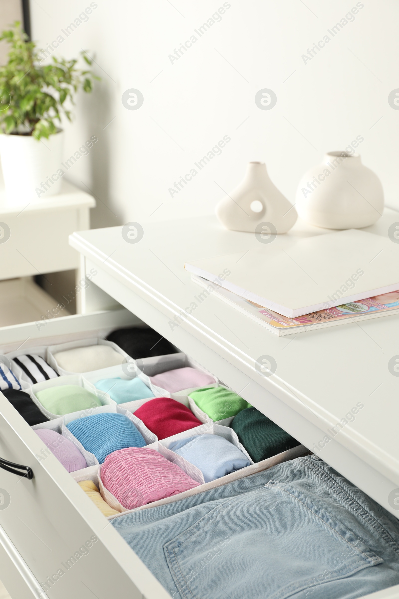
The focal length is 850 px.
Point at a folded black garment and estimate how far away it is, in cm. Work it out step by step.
Position in the image: (141, 342)
Opposite edges: (108, 335), (176, 350)
Size in pixels = √((176 − 108)² + (350 − 335)²) = 70 px
Actual size ≈ 10.1 cm
Depth = focal length × actual size ÷ size in pixels = 850 × 10.1 ÷ 70 = 122.6 cm
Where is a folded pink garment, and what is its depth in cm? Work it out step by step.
Position in the image: (142, 476)
Opposite edges: (100, 471), (198, 483)
Size in pixels = √((198 − 100)² + (483 − 471)²) = 99 px
Actual size ≈ 10.8 cm
Depth = focal length × actual size ÷ size in pixels = 850 × 10.8 ÷ 99 = 92.7 cm
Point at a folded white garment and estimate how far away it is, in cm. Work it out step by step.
Position in the image: (88, 358)
Opposite edges: (56, 361), (123, 356)
Size in pixels = √((123 − 56)² + (361 − 356)²) = 67 px
Actual size ≈ 9.4 cm
Depth = focal length × actual size ÷ size in pixels = 850 × 9.4 ÷ 67 = 119.3 cm
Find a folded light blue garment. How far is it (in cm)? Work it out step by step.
Position in the image: (210, 455)
Opposite edges: (170, 444), (248, 465)
Size in pixels = √((248 − 170)² + (465 − 444)²) = 81 px
Actual size ≈ 9.3 cm
Depth = focal length × actual size ÷ size in pixels = 850 × 9.3 ÷ 81 = 97.6 cm
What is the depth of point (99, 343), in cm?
124.0
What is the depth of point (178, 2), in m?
1.45
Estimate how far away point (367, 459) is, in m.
0.73
